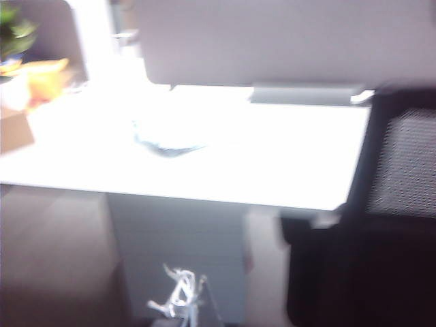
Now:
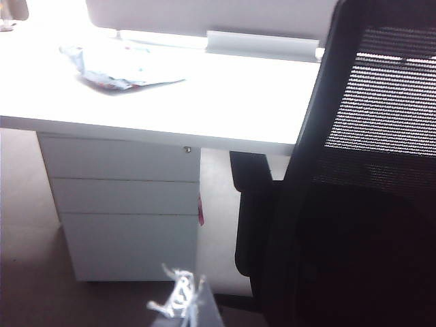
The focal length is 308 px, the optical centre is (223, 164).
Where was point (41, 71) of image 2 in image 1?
[108, 133]
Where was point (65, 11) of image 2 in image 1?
[126, 70]
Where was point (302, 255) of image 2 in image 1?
[355, 317]
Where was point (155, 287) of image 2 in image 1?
out of view
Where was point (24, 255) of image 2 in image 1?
[86, 291]
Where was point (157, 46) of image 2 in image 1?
[207, 99]
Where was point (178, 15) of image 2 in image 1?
[225, 69]
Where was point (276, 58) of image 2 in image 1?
[321, 103]
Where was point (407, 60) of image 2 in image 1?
out of view
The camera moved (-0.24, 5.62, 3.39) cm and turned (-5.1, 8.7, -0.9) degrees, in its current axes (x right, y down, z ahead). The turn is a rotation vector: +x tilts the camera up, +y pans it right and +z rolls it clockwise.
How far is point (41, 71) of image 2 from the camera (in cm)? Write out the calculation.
Same point in image 1: (108, 133)
Lens distortion: small
With the camera's turn undone = (108, 133) rotated by (5.1, -8.7, 0.9) degrees = (50, 99)
Disparity in y = 99 − 71 = 28 px
Pixels from centre = 99 − 164 = -65 px
Depth = (focal length × move down − pixels from centre × move ahead) ÷ disparity = (308 × 5.62 − (-65) × 3.39) ÷ 28 = (1730.96 − (-220.35)) ÷ 28 = 1951.31 ÷ 28 = 69.7 cm
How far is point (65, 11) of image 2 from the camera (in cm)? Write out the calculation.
Same point in image 1: (126, 70)
Lens distortion: small
With the camera's turn undone = (126, 70) rotated by (5.1, -8.7, 0.9) degrees = (69, 30)
Disparity in y = 30 − 11 = 19 px
Pixels from centre = 30 − 164 = -134 px
Depth = (focal length × move down − pixels from centre × move ahead) ÷ disparity = (308 × 5.62 − (-134) × 3.39) ÷ 19 = (1730.96 − (-454.26)) ÷ 19 = 2185.22 ÷ 19 = 115.0 cm
